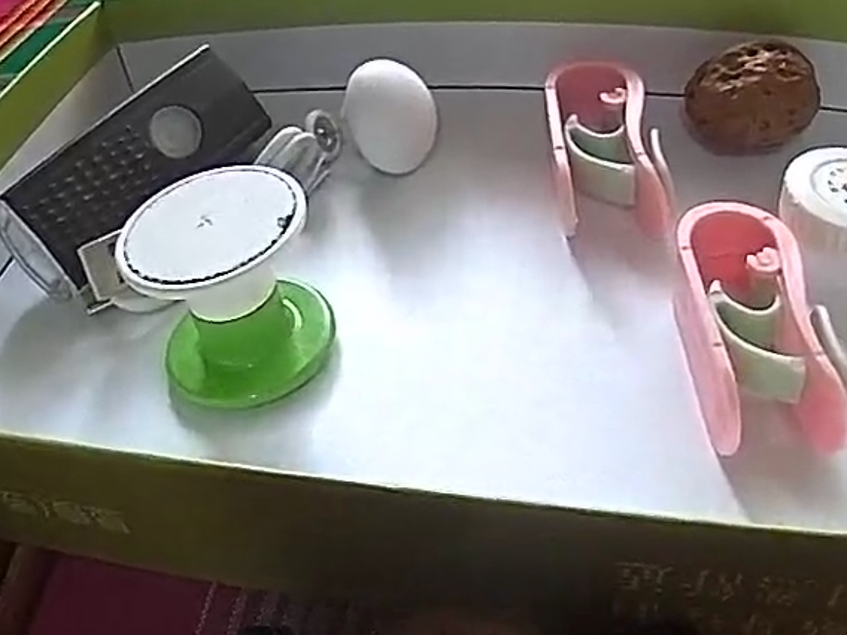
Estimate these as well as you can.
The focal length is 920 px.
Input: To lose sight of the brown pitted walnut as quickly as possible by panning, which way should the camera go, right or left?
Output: left
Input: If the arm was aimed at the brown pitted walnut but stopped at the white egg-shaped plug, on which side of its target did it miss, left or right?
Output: left
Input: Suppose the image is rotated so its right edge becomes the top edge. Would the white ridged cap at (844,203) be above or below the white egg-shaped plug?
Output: above
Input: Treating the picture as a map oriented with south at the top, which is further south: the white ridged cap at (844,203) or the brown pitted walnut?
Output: the brown pitted walnut
